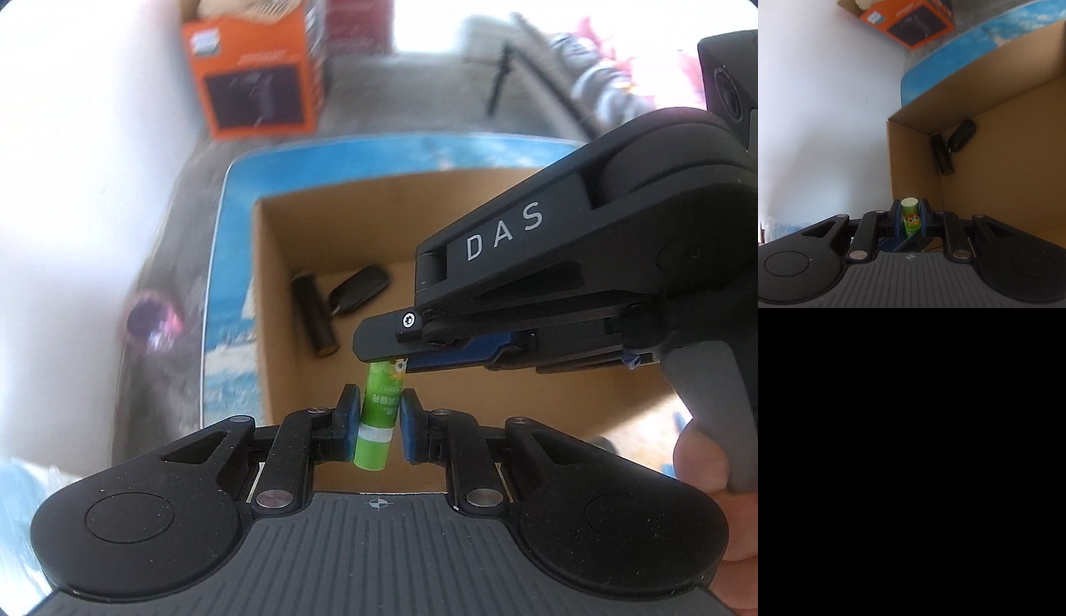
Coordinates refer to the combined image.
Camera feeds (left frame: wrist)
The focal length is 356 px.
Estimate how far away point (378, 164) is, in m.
0.418
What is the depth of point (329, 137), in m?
1.145
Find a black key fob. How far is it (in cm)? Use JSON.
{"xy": [359, 289], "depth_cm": 31.5}
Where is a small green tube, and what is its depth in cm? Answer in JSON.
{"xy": [374, 417], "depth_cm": 12.8}
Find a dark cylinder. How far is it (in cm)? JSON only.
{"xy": [314, 314], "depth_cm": 29.6}
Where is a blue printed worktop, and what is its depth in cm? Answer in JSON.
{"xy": [227, 303], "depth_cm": 32.2}
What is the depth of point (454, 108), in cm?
126.8
